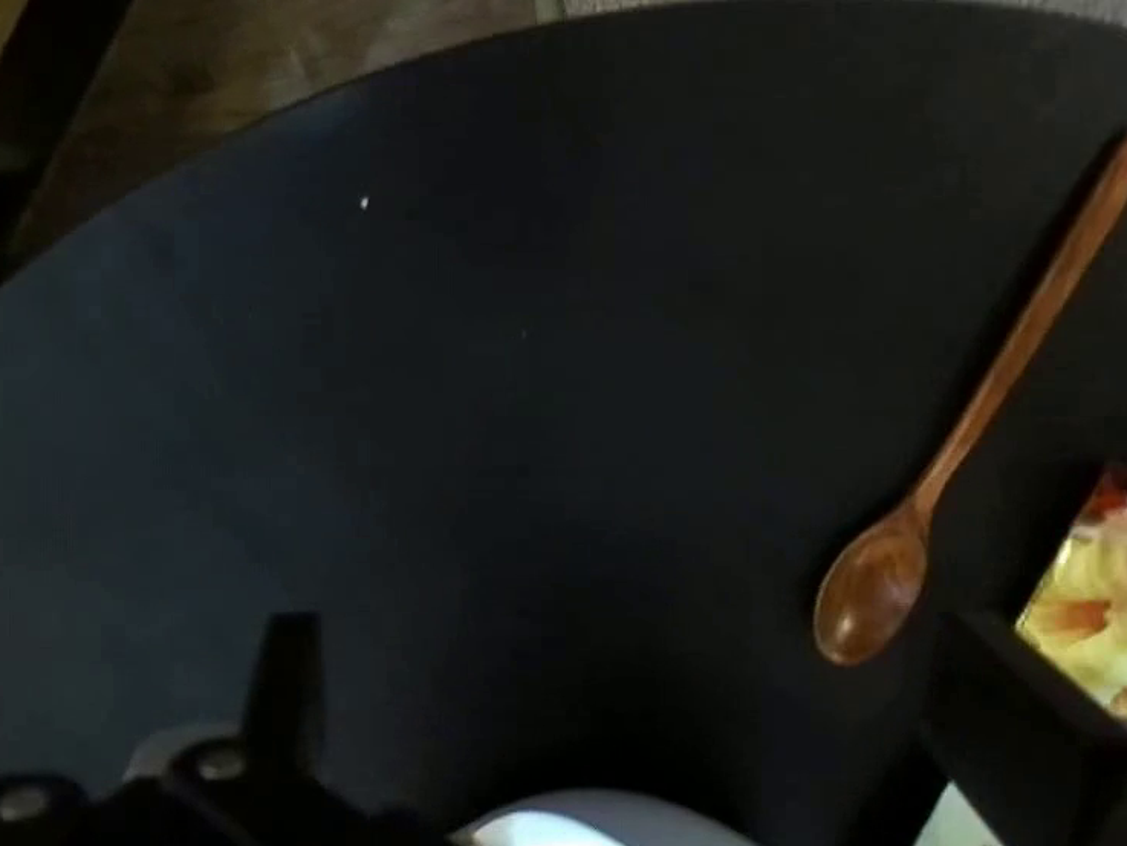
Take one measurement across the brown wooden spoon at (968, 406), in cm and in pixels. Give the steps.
True span ≈ 22.5 cm
Edges: (830, 661), (1112, 145)
Apparent span = √((1112 - 830)² + (661 - 145)²) = 588 px
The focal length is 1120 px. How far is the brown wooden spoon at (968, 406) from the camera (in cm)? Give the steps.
Depth = focal length · true span / apparent span = 1120 · 22.5 / 588 = 42.9 cm
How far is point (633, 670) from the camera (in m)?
0.513
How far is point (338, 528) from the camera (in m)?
0.495
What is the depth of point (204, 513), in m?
0.497
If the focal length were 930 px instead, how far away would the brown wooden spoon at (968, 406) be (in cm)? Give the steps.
Depth = focal length · true span / apparent span = 930 · 22.5 / 588 = 35.6 cm
